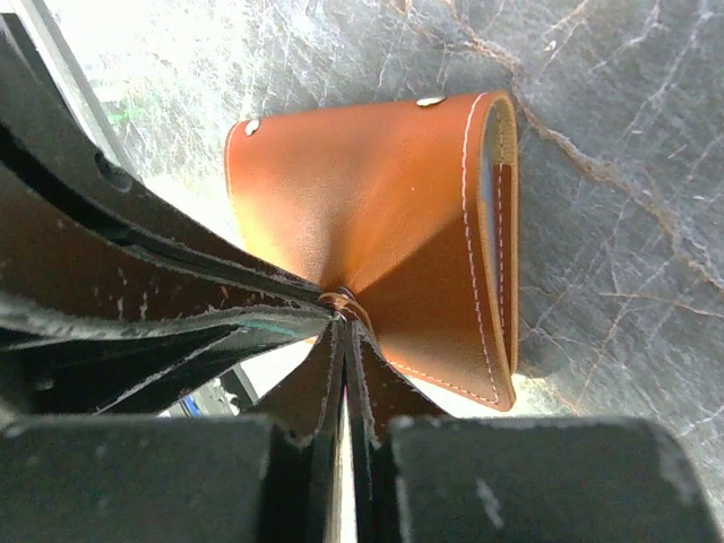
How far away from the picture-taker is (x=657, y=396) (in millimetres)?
106

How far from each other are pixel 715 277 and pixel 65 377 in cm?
13.2

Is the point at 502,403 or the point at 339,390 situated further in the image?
the point at 502,403

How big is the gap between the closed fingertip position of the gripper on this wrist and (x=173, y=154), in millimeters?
144

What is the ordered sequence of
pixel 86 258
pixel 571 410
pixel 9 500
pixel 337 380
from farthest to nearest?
pixel 571 410 > pixel 337 380 > pixel 86 258 > pixel 9 500

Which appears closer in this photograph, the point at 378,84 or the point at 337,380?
the point at 337,380

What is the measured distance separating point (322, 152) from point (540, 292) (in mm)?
69

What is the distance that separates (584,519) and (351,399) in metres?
0.059

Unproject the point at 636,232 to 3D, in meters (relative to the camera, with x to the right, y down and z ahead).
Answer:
(0.055, -0.008, 0.099)

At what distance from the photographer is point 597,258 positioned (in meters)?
0.106

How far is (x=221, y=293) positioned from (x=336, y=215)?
0.145 feet

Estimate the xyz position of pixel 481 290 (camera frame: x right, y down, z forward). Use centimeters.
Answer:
(2.8, 0.4, 11.5)

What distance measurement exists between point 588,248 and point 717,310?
0.085 feet

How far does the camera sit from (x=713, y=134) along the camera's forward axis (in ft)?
0.278

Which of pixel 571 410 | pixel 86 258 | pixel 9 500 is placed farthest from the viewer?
pixel 571 410

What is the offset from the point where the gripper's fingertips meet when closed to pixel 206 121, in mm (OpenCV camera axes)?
(-61, -81, 55)

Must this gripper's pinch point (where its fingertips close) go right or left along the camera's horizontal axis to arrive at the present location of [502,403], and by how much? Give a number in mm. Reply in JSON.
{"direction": "right", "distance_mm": 41}

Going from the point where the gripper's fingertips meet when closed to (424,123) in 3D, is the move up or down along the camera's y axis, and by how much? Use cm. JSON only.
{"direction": "up", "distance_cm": 5.2}

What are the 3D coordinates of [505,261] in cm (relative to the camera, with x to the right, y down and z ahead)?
(3.4, -0.2, 11.7)

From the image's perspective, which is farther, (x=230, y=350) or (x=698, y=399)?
(x=230, y=350)

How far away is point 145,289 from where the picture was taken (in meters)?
0.087

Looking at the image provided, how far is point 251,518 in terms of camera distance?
0.030 m

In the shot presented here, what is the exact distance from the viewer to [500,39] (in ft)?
0.345

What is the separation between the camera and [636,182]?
0.314ft

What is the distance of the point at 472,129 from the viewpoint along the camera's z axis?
10.4 centimetres

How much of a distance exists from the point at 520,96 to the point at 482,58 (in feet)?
0.042

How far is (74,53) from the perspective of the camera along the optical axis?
0.288 meters
